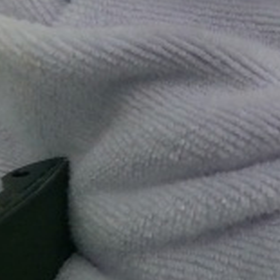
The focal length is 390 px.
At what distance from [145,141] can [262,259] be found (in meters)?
0.03

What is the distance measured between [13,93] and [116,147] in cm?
2.9

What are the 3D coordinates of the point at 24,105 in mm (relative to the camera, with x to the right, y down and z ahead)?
(-26, -8, 98)

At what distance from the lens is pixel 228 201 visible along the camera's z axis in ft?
0.24

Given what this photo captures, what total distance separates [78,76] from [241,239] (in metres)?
0.05

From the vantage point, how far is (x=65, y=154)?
0.10 m

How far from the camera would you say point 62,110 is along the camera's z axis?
9.4 centimetres

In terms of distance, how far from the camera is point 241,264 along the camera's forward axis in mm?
73

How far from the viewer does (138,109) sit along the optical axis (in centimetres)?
8.4

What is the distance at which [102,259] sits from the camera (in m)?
0.09

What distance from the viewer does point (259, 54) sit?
7.6 cm

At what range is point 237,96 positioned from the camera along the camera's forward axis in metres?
0.07

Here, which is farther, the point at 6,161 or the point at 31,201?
the point at 6,161

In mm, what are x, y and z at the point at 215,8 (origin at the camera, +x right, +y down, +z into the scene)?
(16, -28, 83)

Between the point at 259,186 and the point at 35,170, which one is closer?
the point at 259,186

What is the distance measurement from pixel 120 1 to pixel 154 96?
25mm
